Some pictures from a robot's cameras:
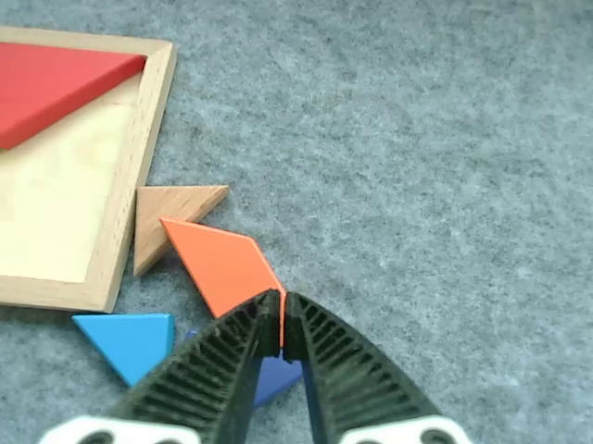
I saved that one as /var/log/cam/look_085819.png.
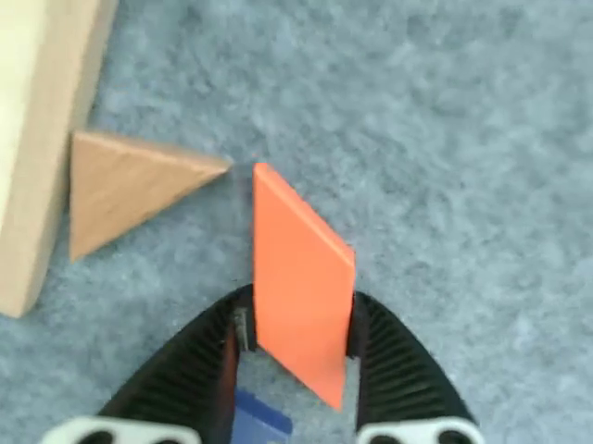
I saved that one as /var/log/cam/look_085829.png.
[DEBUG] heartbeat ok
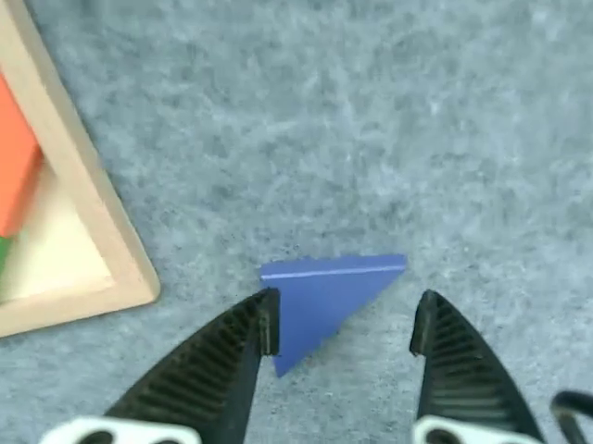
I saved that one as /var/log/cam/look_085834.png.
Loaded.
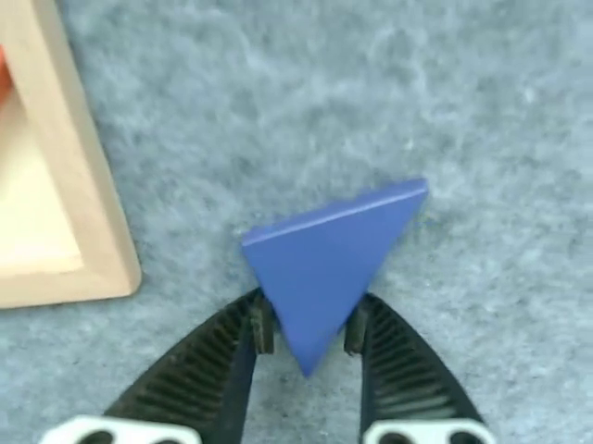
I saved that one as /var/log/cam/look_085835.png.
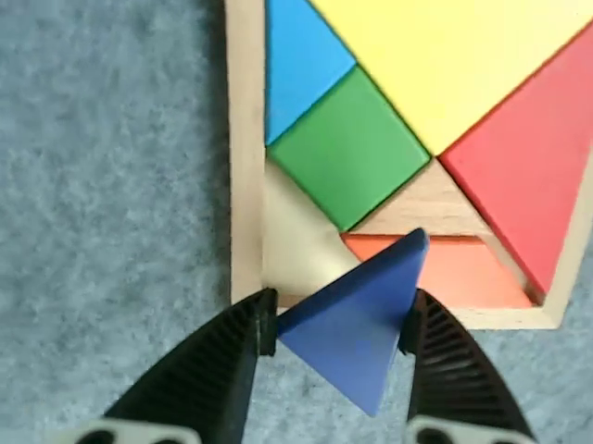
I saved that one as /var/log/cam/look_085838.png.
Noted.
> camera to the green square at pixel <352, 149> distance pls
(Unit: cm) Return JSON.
{"answer_cm": 12}
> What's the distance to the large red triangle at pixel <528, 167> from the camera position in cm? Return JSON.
{"answer_cm": 13}
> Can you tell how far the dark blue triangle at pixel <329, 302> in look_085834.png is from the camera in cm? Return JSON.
{"answer_cm": 14}
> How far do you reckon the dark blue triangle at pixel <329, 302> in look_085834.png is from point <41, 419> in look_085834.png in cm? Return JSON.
{"answer_cm": 14}
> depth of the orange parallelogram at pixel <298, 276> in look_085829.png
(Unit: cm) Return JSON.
{"answer_cm": 10}
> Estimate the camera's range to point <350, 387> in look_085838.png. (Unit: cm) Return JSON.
{"answer_cm": 13}
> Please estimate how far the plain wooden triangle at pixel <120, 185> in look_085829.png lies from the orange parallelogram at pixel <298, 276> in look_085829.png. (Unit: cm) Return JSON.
{"answer_cm": 5}
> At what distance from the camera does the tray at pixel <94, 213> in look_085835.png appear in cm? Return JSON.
{"answer_cm": 11}
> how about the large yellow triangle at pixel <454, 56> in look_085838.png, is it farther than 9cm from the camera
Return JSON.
{"answer": true}
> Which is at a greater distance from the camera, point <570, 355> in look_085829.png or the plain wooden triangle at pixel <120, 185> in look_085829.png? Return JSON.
{"answer": "point <570, 355> in look_085829.png"}
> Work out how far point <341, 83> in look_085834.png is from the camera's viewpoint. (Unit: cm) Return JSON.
{"answer_cm": 12}
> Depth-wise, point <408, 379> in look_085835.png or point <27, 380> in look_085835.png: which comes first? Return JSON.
{"answer": "point <408, 379> in look_085835.png"}
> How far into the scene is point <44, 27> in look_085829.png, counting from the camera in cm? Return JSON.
{"answer_cm": 9}
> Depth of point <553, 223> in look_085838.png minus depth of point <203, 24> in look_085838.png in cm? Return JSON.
{"answer_cm": 2}
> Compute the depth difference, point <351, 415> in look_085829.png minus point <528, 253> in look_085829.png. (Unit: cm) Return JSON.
{"answer_cm": 2}
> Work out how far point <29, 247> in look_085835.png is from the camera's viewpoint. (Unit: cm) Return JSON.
{"answer_cm": 12}
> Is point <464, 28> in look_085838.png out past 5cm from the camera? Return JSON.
{"answer": true}
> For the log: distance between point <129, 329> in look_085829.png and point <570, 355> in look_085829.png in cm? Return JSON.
{"answer_cm": 13}
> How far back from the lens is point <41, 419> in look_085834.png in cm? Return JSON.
{"answer_cm": 17}
